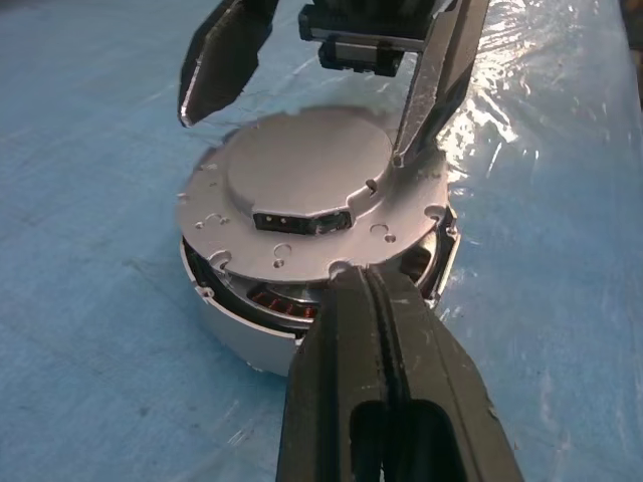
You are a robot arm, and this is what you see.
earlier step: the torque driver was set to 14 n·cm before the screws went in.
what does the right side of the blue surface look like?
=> it looks shiny and wrinkled, like it's covered in clear plastic.
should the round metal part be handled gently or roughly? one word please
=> gently
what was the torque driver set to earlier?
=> 14 n·cm
Now find how far pixel (244, 346) is from the silver lid @ (302, 170). Roughly is fine.
=> 2 inches
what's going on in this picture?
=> dark gripper fingers are positioned around a round silver mechanical part sitting on a blue surface.
